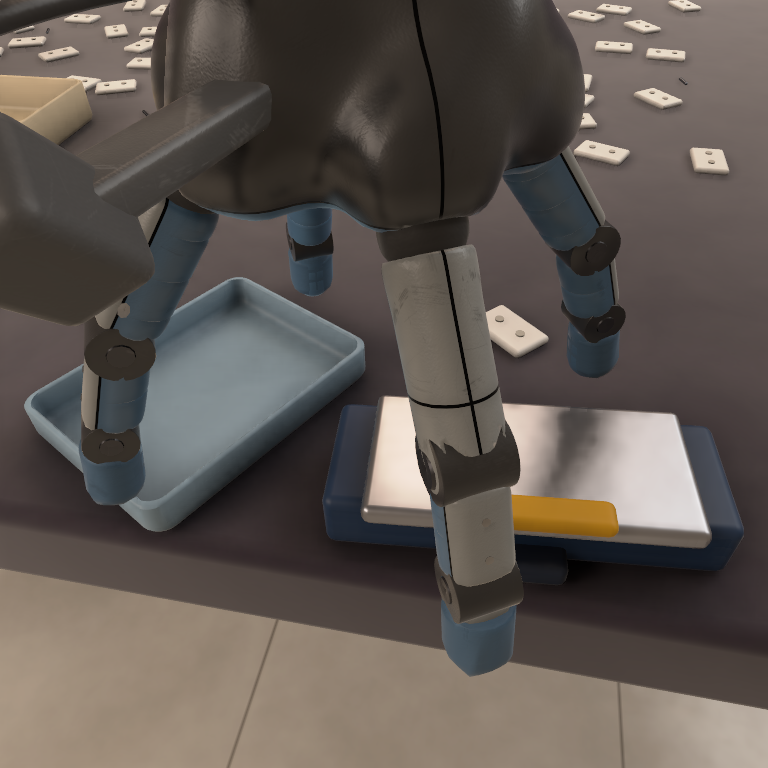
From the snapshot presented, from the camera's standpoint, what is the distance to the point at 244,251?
0.387m

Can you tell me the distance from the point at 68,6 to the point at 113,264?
32 millimetres

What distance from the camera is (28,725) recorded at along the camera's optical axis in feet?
2.965

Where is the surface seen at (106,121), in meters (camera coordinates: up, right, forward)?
(0.210, -0.222, 0.532)

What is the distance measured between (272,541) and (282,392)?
2.97 inches

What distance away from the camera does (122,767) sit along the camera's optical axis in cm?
86.4

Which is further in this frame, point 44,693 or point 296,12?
point 44,693

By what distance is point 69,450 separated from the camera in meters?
0.257

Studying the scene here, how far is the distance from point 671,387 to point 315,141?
0.754 ft

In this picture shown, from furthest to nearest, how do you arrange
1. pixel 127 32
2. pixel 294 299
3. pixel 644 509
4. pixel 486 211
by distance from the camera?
pixel 127 32 > pixel 486 211 > pixel 294 299 > pixel 644 509

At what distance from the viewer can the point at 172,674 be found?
95.0 cm

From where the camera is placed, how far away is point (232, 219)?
415 mm

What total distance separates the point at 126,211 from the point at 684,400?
0.261 m

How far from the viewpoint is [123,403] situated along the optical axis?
185mm

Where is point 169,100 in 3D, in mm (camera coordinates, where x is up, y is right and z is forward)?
(54, -41, 126)

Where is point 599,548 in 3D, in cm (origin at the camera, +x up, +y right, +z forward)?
(-5.6, 7.3, 22.6)

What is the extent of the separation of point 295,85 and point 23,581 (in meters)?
1.160

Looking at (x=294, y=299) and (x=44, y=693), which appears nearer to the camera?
(x=294, y=299)

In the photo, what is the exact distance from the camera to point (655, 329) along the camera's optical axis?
0.328 metres

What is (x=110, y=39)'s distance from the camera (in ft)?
2.263

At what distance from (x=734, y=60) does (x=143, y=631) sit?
1.030 meters

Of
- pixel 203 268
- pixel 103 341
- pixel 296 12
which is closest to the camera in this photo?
pixel 296 12

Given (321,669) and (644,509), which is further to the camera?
(321,669)
